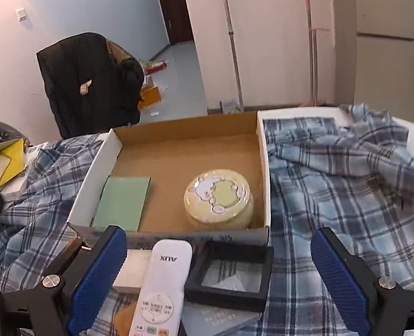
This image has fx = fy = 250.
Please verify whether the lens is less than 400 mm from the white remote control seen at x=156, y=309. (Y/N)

Y

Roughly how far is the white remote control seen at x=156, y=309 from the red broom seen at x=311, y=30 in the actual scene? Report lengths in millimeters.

Roughly 1456 mm

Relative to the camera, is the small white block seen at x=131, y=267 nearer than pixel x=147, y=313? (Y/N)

N

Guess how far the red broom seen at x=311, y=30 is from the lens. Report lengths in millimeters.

Roughly 1168 mm

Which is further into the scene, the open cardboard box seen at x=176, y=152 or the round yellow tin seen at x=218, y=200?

The open cardboard box

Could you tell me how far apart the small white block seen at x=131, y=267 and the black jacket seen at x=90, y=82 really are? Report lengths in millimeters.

Roughly 1391 mm

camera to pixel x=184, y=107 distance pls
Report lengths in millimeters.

Roughly 2155 mm

